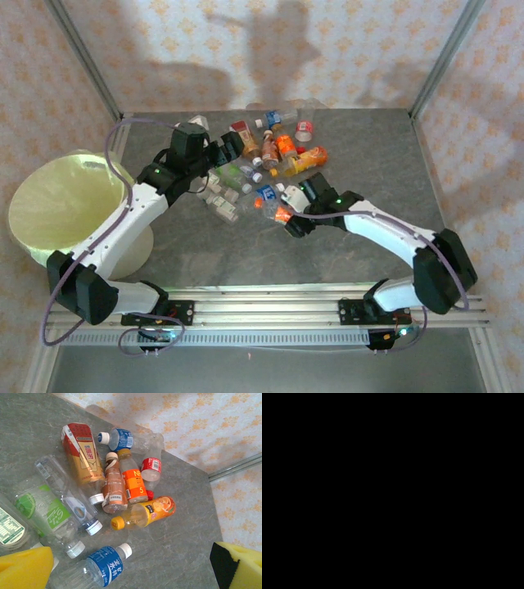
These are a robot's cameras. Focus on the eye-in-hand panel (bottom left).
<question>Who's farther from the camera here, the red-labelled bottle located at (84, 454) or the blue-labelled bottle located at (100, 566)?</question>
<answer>The red-labelled bottle</answer>
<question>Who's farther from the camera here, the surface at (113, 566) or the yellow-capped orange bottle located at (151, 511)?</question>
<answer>The yellow-capped orange bottle located at (151, 511)</answer>
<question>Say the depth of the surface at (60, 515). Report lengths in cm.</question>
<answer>About 28 centimeters</answer>
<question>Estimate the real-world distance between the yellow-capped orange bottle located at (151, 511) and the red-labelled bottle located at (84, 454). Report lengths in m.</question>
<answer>About 0.21 meters</answer>
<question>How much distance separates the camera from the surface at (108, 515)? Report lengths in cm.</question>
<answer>About 40 centimeters</answer>
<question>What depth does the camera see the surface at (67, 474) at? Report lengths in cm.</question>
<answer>About 32 centimeters</answer>
